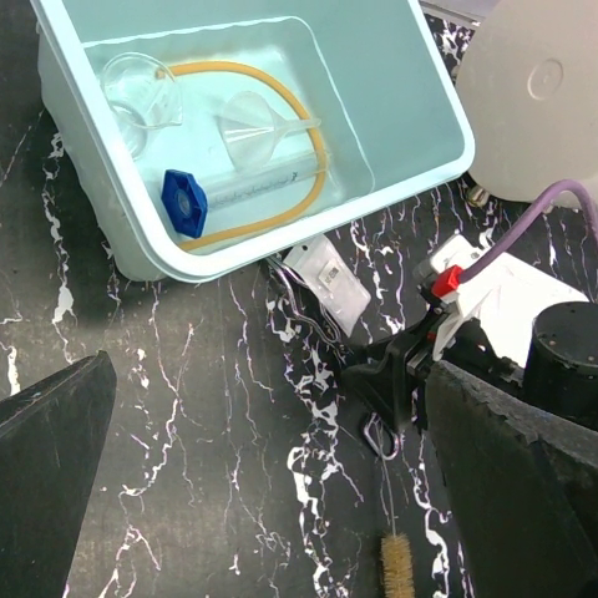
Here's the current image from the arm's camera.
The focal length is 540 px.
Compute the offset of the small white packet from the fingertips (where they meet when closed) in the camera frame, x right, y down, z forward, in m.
(0.041, -0.058, 0.356)
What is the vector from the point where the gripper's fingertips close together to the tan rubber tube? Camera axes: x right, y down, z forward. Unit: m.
(-0.053, -0.232, 0.333)
